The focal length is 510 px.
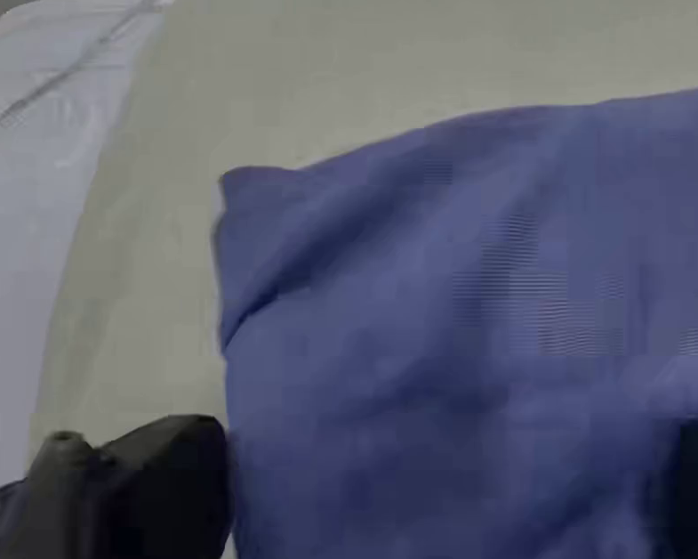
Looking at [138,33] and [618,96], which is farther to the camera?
[138,33]

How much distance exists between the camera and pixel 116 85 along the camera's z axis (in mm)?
391

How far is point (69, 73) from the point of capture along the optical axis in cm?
41.6

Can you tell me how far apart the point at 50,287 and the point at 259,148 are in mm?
296

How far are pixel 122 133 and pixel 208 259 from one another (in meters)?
0.071

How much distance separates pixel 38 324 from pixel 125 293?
261 millimetres

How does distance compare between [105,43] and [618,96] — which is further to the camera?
[105,43]

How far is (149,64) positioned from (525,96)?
15.2 centimetres

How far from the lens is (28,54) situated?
0.449 meters

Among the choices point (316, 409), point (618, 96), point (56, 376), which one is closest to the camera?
point (316, 409)

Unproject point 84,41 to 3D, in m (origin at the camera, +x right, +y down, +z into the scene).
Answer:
(-0.270, -0.214, 0.421)

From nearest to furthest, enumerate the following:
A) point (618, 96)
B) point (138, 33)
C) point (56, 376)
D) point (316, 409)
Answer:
point (316, 409)
point (618, 96)
point (56, 376)
point (138, 33)

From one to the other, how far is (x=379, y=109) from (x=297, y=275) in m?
0.073

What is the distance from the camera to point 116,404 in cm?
16.0

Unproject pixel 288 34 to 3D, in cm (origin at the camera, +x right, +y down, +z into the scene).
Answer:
(-2.6, -9.2, 17.8)

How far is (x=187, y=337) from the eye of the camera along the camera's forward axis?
0.157 m

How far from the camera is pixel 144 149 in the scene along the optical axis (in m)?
0.180

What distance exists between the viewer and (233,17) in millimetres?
187

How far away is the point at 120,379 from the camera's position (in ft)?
0.531

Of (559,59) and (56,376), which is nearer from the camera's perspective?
(559,59)

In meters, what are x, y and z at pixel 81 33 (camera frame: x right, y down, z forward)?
(-0.279, -0.226, 0.427)

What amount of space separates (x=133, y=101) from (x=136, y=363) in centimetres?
10.2

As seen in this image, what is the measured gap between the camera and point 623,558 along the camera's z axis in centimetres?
8.8
